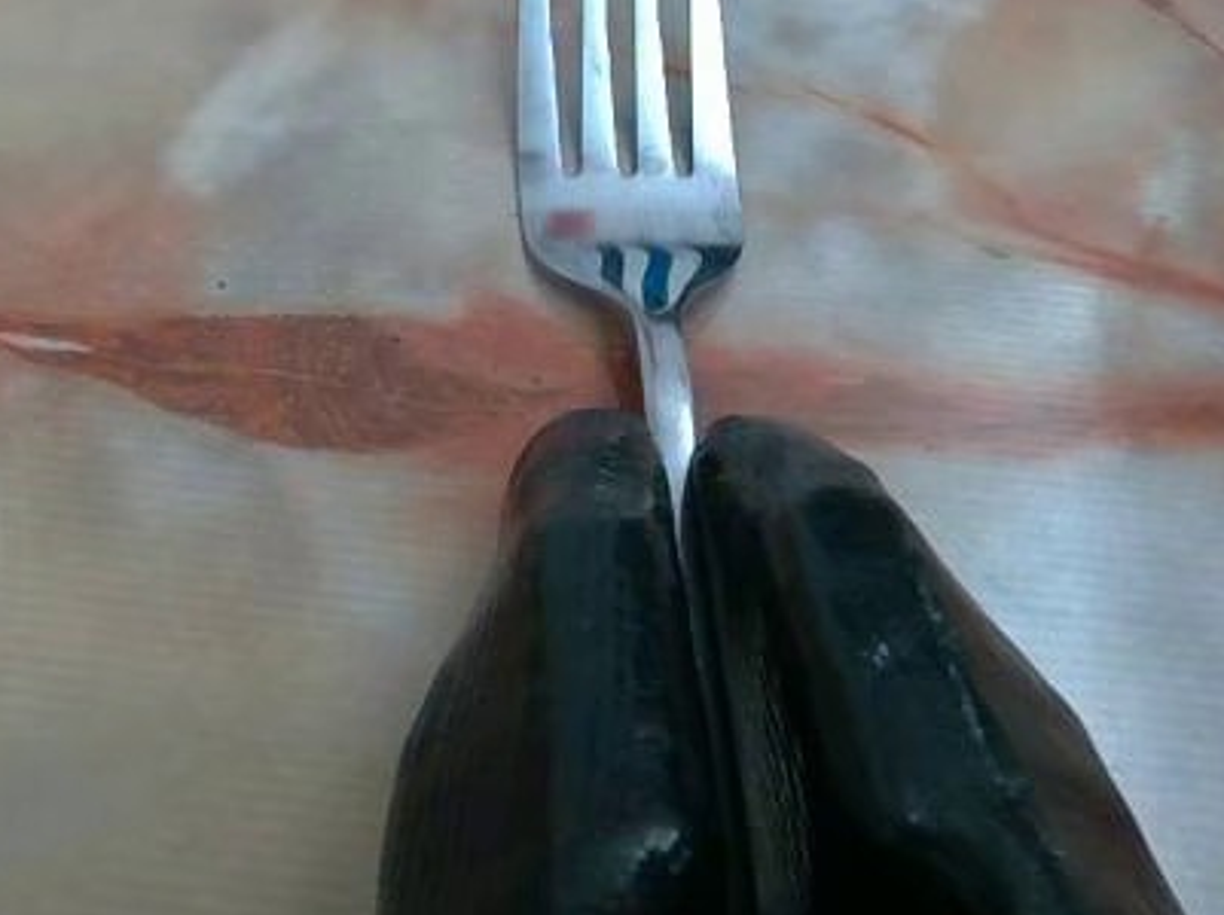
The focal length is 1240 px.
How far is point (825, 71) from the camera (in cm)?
14.7
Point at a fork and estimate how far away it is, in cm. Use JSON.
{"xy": [645, 236], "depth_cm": 12.8}
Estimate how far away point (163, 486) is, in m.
0.109
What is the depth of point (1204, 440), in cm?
11.7
